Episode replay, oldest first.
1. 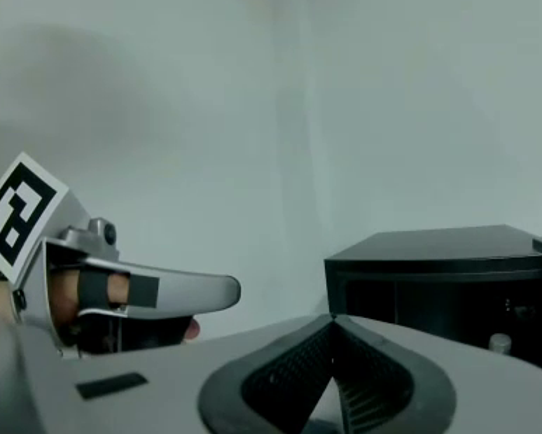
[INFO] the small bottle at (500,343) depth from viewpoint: 18.4 centimeters
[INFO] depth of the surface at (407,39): 46.2 centimeters
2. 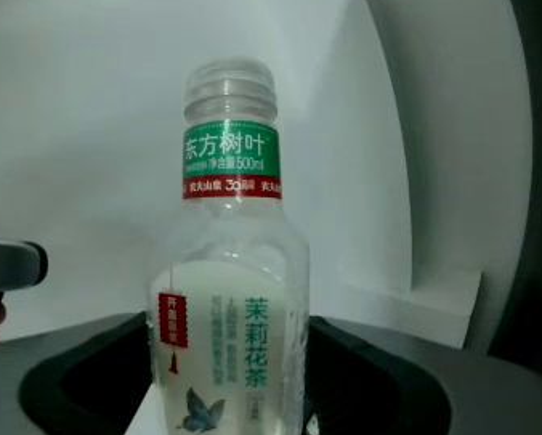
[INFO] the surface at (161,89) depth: 22.7 centimeters
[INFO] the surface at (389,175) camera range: 33.5 centimeters
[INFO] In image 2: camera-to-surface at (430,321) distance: 37.4 centimeters
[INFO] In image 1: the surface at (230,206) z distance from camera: 62.9 centimeters
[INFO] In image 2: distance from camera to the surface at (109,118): 19.5 centimeters
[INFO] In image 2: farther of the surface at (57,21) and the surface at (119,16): The surface at (119,16)
